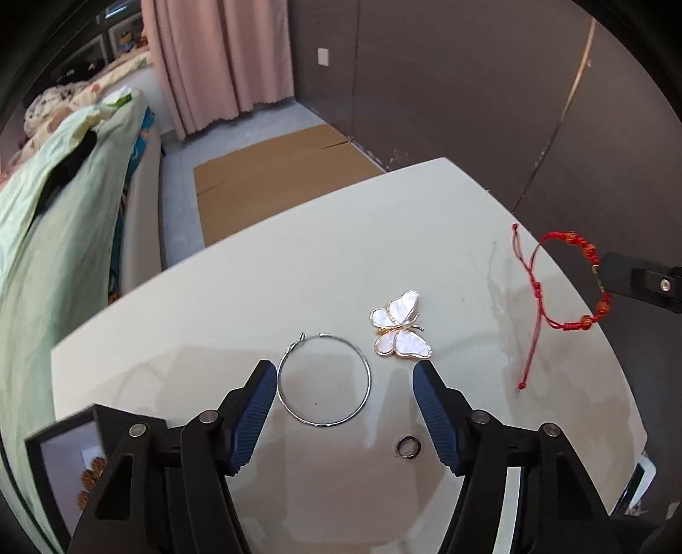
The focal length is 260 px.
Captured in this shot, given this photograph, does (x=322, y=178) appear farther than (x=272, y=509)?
Yes

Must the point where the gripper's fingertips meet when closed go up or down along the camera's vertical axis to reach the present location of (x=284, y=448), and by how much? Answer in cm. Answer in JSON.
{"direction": "down", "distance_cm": 4.3}

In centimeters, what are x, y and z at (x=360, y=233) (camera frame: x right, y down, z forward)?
(1.2, -4.4, 17.8)

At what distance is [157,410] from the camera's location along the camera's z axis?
119mm

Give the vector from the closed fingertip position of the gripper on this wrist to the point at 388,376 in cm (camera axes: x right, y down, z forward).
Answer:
(2.5, 0.8, 0.4)

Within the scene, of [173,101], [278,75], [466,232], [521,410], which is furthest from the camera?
[278,75]

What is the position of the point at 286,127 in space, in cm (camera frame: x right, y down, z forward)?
(-28.3, -84.1, 109.0)

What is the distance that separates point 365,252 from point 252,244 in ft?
0.257

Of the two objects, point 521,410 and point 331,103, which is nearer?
point 521,410

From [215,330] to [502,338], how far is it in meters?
0.178

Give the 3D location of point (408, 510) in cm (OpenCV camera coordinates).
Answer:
(3.4, 11.1, 9.9)

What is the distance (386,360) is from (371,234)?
0.286ft

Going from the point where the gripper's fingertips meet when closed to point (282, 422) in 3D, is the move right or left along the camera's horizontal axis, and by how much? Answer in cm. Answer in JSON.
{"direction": "left", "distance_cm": 3.1}

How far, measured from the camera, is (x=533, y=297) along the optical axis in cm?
15.4

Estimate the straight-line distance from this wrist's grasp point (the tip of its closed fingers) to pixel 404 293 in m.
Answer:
0.056

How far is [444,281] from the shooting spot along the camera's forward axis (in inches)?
6.34

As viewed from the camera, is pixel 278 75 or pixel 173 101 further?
pixel 278 75

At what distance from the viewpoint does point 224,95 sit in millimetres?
945

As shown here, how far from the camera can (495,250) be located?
6.79 inches

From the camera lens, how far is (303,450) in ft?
0.381

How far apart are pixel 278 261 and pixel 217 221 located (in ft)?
2.496

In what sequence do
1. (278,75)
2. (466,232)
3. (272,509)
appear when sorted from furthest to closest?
1. (278,75)
2. (466,232)
3. (272,509)

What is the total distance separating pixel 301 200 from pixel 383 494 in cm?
84.4

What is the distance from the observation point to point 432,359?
0.138 meters

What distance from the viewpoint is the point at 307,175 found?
88.5cm

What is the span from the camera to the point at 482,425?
69 millimetres

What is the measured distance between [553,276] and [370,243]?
0.153 m
